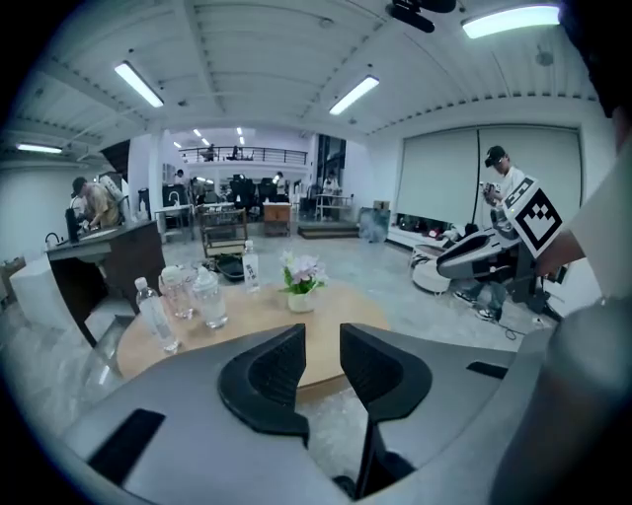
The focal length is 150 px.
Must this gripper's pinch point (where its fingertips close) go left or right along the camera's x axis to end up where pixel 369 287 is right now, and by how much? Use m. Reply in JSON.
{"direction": "right", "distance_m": 0.525}

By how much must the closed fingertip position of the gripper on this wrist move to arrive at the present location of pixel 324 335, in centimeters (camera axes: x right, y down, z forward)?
(0.3, 20.8, 32.0)

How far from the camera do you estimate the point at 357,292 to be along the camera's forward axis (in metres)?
0.67

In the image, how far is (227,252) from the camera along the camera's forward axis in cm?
207.2

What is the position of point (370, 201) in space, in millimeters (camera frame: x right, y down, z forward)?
(1367, -1371, 3879)

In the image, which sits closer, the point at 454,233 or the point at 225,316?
the point at 225,316

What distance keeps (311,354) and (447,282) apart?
1.70 meters

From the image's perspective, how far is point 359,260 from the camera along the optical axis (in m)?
2.29

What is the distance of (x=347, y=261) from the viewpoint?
7.223 ft

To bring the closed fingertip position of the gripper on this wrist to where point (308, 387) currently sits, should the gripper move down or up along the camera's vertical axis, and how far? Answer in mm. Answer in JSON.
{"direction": "down", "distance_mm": 266}

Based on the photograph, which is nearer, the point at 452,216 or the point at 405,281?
the point at 405,281

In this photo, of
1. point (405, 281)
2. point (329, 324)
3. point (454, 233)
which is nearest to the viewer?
point (329, 324)

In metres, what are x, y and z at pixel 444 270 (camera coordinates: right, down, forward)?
(0.199, 0.031, 0.200)

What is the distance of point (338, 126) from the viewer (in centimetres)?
308.8

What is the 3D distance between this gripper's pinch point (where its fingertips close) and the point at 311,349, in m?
0.35

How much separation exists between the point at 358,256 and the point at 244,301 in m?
2.11

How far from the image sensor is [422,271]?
1.52 m

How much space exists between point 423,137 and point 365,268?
309.5 centimetres

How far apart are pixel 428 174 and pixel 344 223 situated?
2.40 m

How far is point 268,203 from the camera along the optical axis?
302.8 centimetres

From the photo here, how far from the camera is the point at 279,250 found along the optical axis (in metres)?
2.50

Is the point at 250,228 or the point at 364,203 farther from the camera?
the point at 364,203

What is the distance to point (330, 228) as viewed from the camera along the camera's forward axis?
3.72m

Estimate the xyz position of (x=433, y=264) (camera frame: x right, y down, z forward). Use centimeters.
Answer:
(148.3, 17.4, 171.4)

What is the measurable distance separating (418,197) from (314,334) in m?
3.49

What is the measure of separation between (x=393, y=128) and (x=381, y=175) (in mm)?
1174

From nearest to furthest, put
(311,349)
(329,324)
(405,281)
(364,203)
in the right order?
(311,349) → (329,324) → (405,281) → (364,203)
